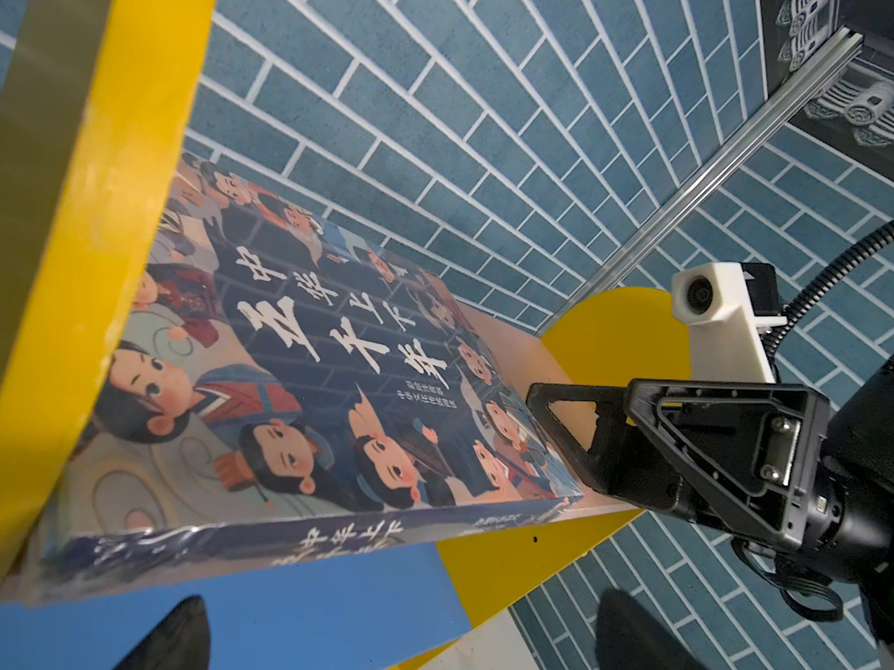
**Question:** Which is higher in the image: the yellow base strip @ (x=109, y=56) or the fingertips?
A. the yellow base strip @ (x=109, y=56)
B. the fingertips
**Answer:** A.

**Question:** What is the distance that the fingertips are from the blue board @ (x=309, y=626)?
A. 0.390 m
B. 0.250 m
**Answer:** A.

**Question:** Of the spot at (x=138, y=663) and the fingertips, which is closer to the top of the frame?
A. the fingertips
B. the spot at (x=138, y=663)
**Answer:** A.

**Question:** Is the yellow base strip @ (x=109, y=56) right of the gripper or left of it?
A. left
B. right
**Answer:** A.

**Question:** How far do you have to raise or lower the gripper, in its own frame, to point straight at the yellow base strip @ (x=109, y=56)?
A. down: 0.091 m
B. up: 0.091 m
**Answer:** B.

